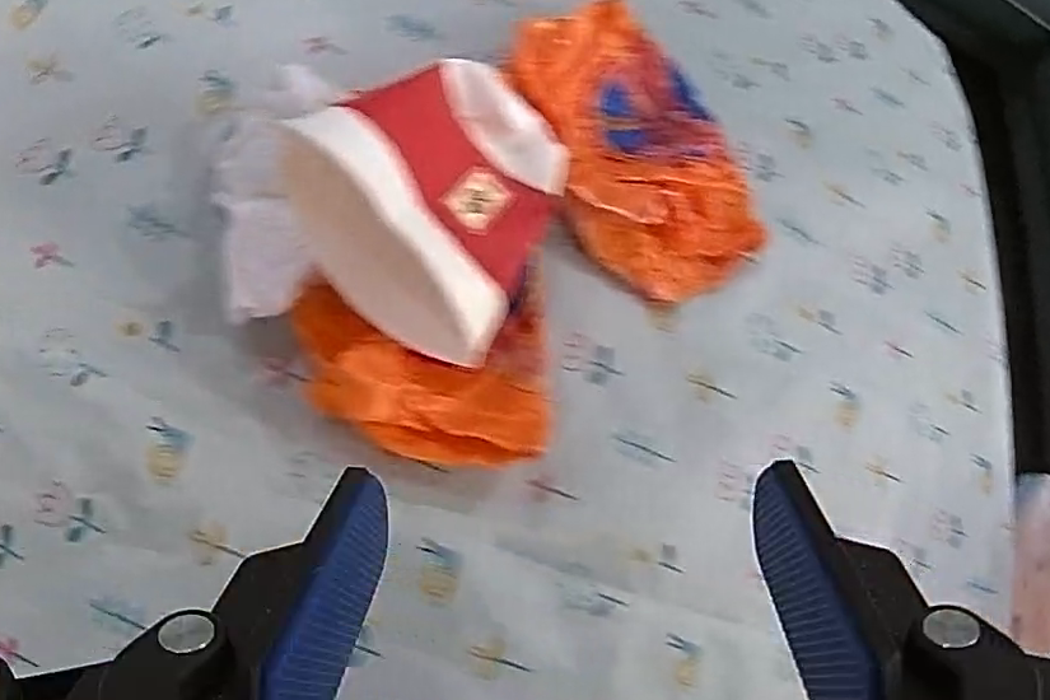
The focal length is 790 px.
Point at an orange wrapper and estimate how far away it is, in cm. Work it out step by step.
Position in the image: (659, 206)
Edge pixels: (563, 15), (702, 292)
Size in pixels = √((702 - 563)² + (292 - 15)²) = 310 px
True size ≈ 12.8 cm
Distance from the camera = focal length · true size / size in pixels = 790 · 12.8 / 310 = 32.6 cm
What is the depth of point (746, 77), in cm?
38.0
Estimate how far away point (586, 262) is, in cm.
30.6
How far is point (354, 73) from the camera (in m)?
0.301
